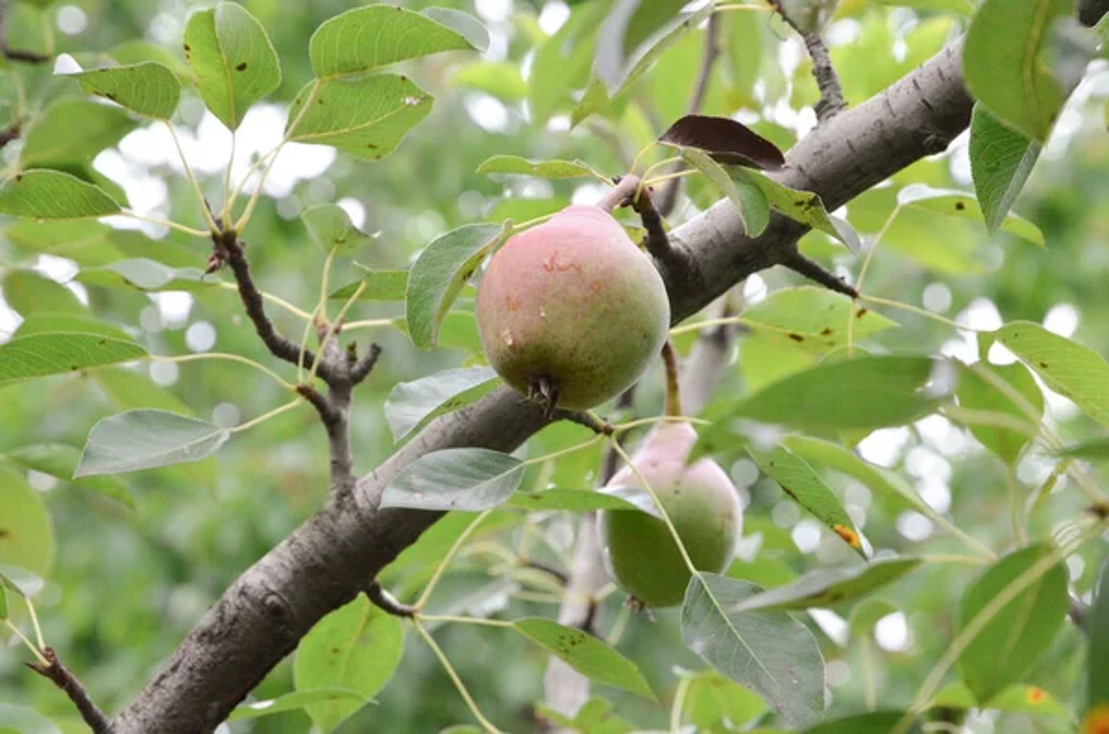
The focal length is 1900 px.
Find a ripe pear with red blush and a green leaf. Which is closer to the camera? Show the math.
Ripe pear with red blush: pixel (572, 309), depth ≈ 65.9 cm
Green leaf: pixel (841, 396), depth ≈ 53.6 cm
Depths: 53.6 < 65.9
Closer: green leaf
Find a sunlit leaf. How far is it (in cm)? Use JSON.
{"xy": [1011, 622], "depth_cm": 57.7}
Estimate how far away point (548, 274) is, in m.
0.663
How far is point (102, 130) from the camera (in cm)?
98.3
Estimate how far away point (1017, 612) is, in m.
0.575
